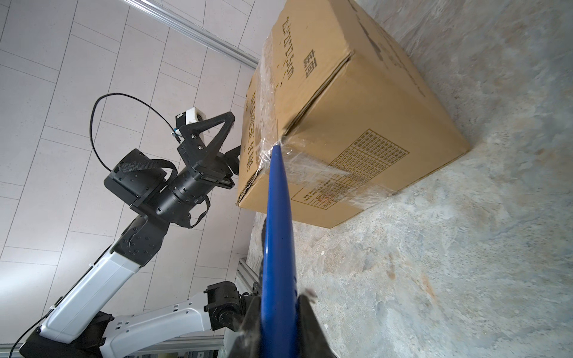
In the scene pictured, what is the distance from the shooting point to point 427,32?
282mm

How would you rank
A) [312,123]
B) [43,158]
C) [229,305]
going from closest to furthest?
[312,123] → [229,305] → [43,158]

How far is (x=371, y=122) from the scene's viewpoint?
175mm

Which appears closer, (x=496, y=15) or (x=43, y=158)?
(x=496, y=15)

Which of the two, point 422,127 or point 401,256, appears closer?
point 422,127

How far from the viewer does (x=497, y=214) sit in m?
0.181

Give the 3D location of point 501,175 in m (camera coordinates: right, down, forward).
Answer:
(0.206, -0.016, 0.184)

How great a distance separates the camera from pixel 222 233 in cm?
78.0

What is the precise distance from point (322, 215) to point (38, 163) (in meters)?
0.832

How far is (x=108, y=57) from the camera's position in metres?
0.655

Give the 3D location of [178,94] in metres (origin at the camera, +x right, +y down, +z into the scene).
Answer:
(-0.357, -0.339, 0.735)

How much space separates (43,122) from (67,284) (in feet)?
1.516

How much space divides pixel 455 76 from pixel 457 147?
0.315 ft

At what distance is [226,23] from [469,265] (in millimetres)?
861

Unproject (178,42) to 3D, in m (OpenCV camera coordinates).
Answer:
(-0.353, -0.513, 0.730)

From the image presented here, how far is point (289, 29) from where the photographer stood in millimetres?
240

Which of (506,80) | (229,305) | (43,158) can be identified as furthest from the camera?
(43,158)

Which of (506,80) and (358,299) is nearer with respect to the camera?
(506,80)

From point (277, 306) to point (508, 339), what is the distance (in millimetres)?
216

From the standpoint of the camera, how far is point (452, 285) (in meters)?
0.197

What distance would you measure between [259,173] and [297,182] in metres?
0.047

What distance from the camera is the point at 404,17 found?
12.72 inches

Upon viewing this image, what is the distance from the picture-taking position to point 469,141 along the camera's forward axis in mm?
210
